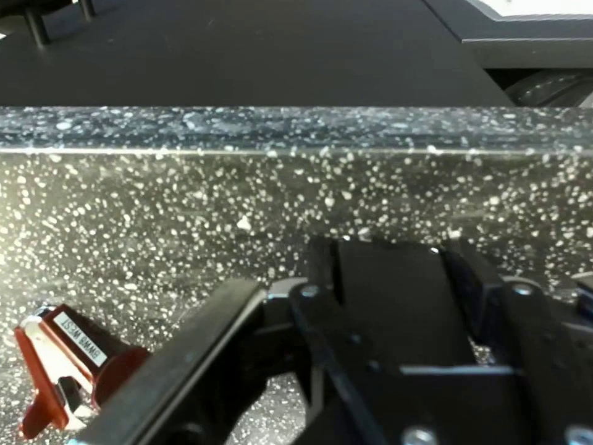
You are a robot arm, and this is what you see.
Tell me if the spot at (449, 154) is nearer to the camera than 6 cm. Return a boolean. false
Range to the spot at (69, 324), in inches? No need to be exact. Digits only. 8
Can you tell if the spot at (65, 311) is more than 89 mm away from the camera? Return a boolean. true
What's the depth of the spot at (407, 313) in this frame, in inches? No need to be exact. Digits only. 5
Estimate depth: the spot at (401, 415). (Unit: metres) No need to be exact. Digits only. 0.07
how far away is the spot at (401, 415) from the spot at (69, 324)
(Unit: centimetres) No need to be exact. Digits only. 17
